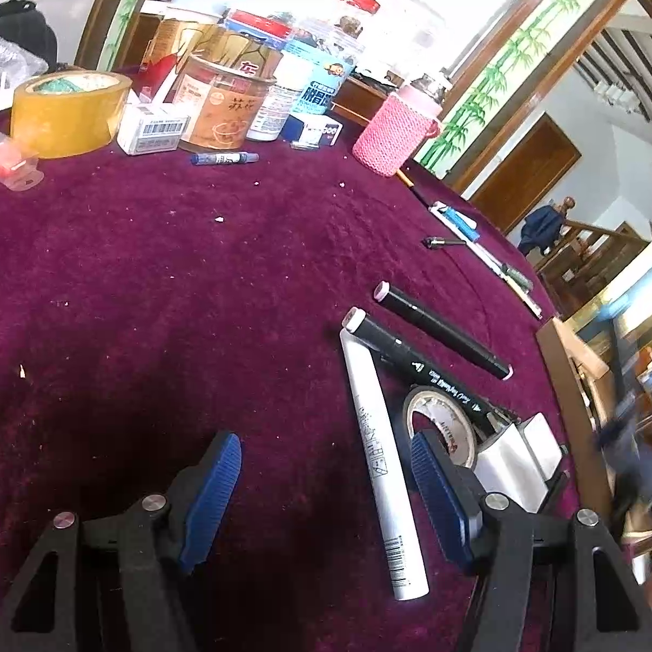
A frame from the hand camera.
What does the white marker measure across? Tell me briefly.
I'd say 15 mm.
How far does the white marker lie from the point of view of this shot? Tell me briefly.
Somewhere near 145 mm.
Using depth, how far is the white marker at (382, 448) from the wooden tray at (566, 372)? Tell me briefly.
I'd say 318 mm.
